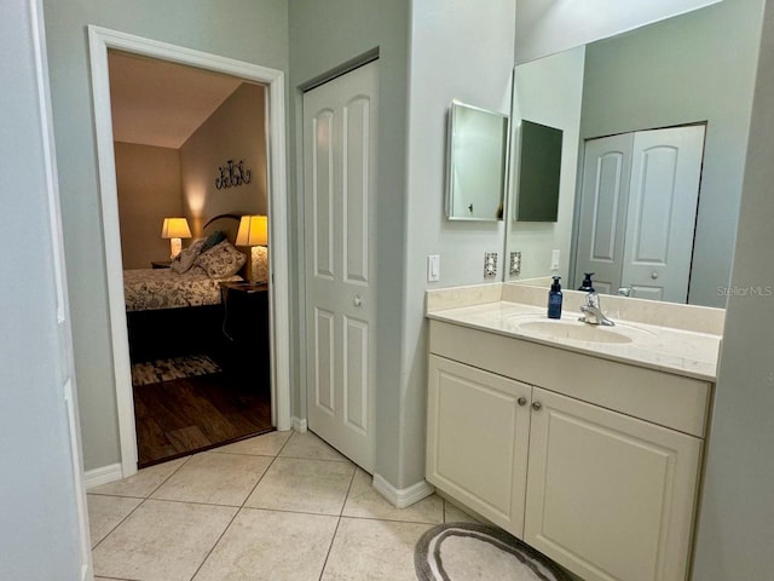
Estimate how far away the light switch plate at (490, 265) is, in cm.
205.9
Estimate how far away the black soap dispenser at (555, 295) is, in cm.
179.6
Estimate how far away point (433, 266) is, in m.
1.82
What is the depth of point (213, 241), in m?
4.82
